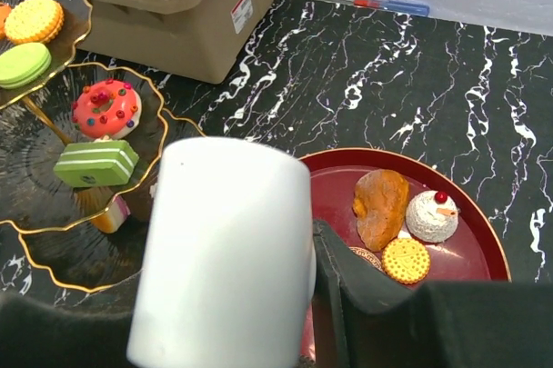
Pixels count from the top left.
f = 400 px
After turning this image a quarter turn clockwise, is the white cup above or below the pink donut? -> Below
If I tell someone to run a cable straight from the camera to one object, which needs less cable, the white cup or the green cake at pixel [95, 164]? -> The white cup
Is pulling the pink donut to the left in the photo a way to move it away from the rough orange-brown pastry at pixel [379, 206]? -> Yes
If an editor dragged the two together until they overlapped, respecting occlusion by depth, which of the white cup or the pink donut would get covered? -> The pink donut
If the green cake were moved halfway toward the rough orange-brown pastry, would it then be left of the rough orange-brown pastry in the camera's view? -> Yes
From the camera's view, to catch the white cup before it topples sideways into the green cake, put the support on its left or right side? -> Left
